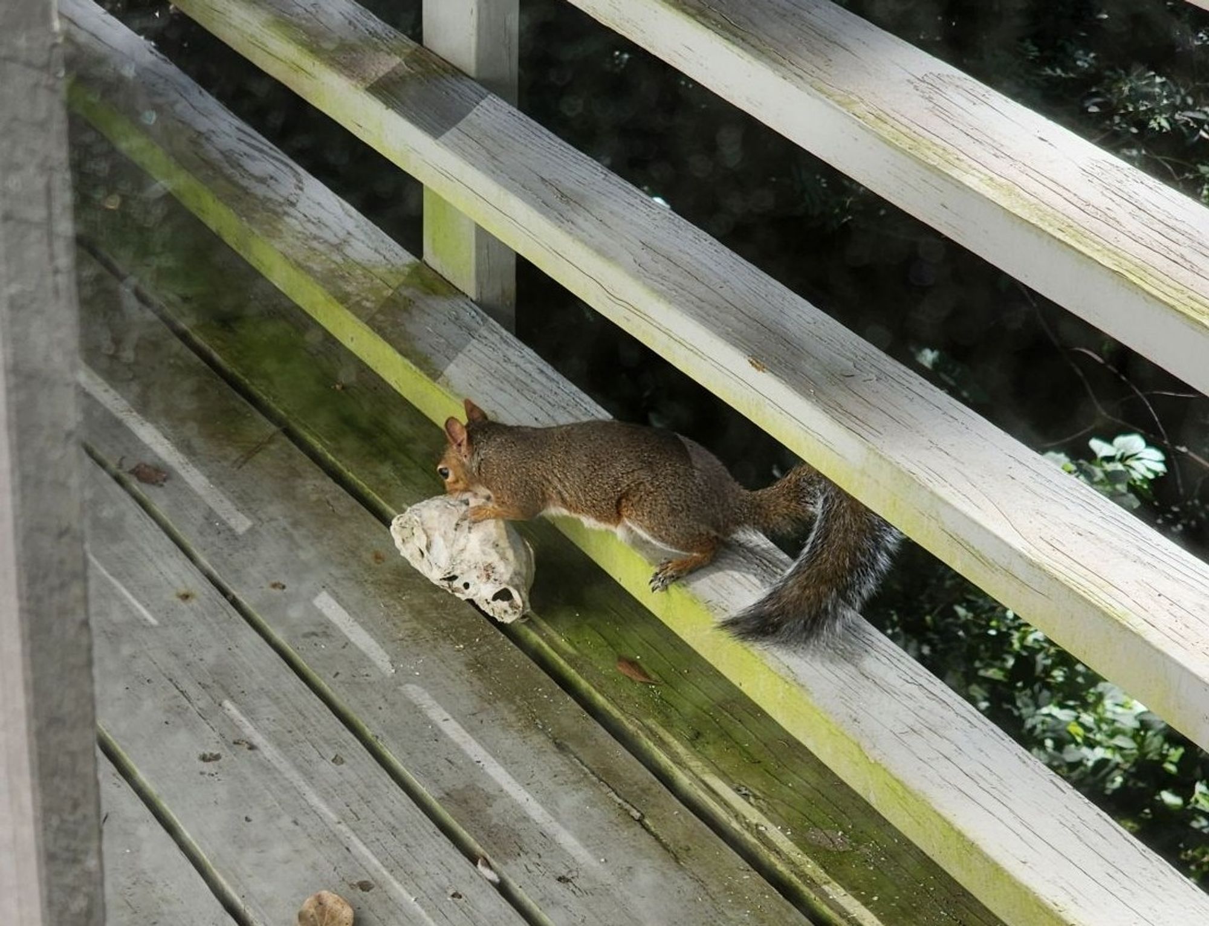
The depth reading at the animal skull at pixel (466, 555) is 1.6 m.
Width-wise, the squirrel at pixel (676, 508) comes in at 0.1 m.
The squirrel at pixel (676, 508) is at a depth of 1.6 m.
